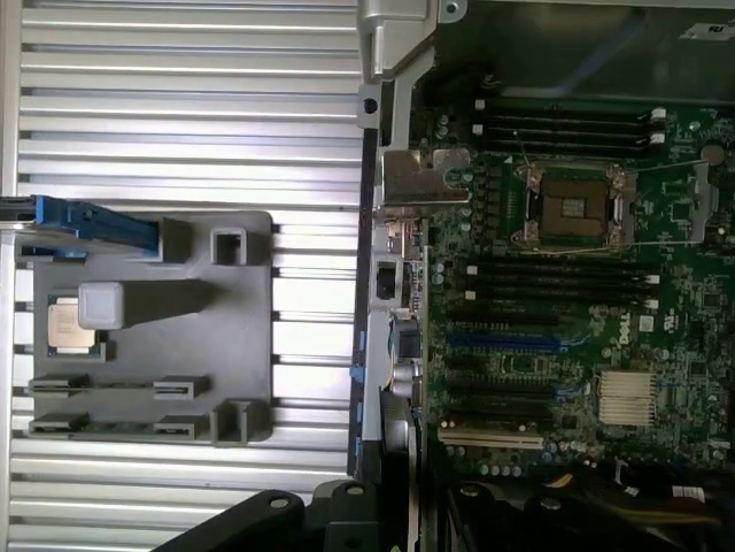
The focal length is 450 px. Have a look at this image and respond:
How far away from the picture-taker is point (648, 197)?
377 mm

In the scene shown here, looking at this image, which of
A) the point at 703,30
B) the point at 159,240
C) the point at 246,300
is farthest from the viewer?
the point at 246,300

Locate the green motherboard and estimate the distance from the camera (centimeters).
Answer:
(505, 340), 38.1 centimeters

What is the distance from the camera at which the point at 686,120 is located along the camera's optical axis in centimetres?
37.5

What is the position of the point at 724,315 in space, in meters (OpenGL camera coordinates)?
(0.300, -0.029, -0.375)

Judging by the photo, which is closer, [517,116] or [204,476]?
[517,116]

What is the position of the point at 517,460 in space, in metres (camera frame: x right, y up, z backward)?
(0.127, -0.150, -0.377)

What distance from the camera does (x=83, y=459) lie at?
0.41m

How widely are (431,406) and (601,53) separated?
293mm

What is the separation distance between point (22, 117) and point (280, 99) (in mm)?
243

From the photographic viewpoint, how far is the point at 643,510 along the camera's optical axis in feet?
1.06

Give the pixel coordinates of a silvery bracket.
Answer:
(419, 177)

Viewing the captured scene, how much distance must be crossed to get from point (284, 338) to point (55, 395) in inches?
7.77

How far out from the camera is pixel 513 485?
376mm

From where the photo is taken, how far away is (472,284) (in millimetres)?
374

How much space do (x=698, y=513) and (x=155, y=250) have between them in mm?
452

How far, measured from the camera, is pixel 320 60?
40.1 cm

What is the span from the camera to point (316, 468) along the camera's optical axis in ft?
1.32

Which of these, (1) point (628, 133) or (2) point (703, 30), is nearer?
(2) point (703, 30)
